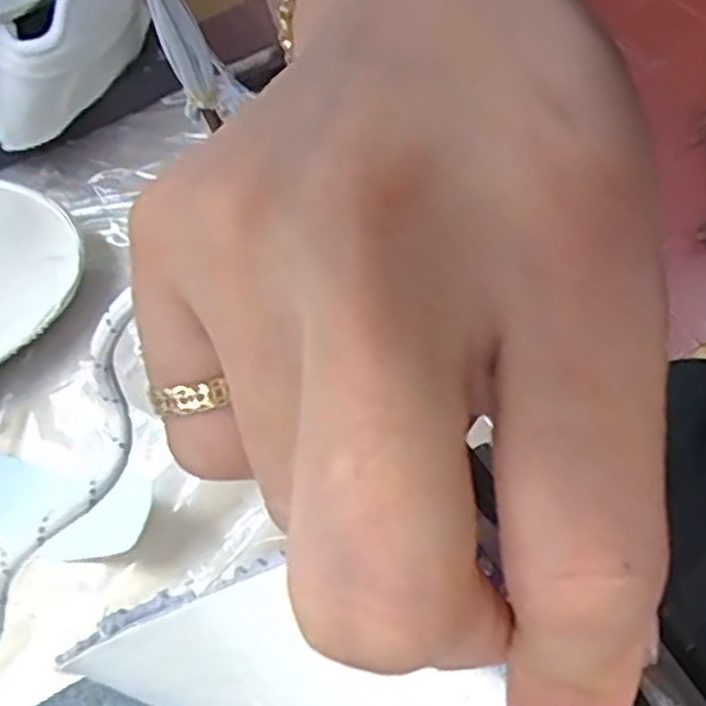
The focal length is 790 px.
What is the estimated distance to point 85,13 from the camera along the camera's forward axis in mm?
508

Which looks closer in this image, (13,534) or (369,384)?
(369,384)

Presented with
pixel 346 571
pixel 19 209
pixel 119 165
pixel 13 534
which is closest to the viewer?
pixel 346 571

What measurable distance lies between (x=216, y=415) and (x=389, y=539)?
0.048 metres

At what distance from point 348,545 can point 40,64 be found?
51.1 centimetres

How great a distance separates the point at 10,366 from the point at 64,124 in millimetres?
190

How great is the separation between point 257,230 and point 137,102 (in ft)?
1.727

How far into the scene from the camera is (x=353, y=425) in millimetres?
82

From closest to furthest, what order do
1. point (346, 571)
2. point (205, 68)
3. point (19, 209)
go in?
point (346, 571)
point (205, 68)
point (19, 209)

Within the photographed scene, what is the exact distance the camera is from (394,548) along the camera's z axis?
7.8 centimetres

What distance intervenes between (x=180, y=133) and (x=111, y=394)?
43.2 cm

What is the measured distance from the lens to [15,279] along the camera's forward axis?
1.655 feet

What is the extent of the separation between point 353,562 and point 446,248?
0.115 ft

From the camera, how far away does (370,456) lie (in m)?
0.081

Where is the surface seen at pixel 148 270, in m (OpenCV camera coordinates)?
(-0.030, -0.012, 0.116)

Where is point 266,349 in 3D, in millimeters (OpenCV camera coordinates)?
(-11, -1, 106)

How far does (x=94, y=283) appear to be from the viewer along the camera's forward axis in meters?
0.490

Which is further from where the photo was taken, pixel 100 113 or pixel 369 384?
pixel 100 113

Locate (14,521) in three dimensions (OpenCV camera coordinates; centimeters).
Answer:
(-17.4, 8.7, 41.4)

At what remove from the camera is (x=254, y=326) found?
0.347 feet

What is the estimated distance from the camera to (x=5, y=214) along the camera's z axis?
500mm

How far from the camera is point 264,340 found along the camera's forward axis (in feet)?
0.347
